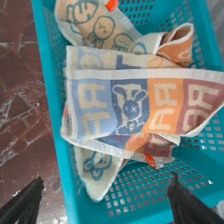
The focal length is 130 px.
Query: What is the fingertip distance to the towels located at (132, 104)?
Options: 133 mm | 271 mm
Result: 133 mm
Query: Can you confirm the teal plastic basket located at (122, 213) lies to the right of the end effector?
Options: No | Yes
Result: Yes
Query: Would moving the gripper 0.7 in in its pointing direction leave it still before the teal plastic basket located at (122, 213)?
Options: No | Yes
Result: Yes
